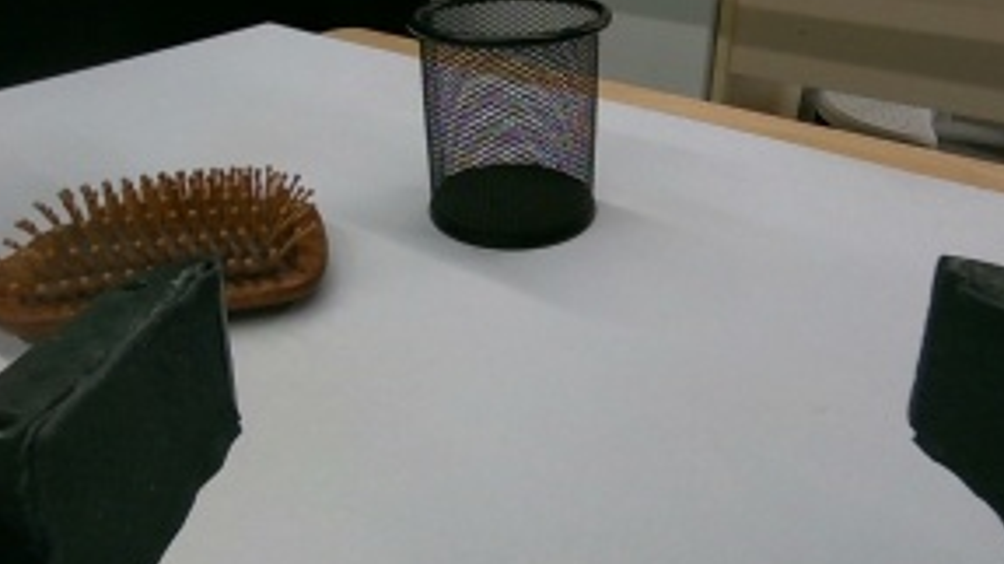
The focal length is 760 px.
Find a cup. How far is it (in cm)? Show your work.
Position in the image: (512, 117)
Edges: (425, 120), (596, 120)
Size in the image = 596 − 425 = 171 px
Actual size ≈ 7.7 cm
Depth = focal length × actual size ÷ size in the image = 760 × 7.7 ÷ 171 = 34.2 cm
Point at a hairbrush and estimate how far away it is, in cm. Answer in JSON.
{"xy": [166, 239], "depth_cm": 32.0}
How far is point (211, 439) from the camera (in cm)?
8.6
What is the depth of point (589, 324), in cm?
29.8
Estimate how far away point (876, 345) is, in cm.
28.3
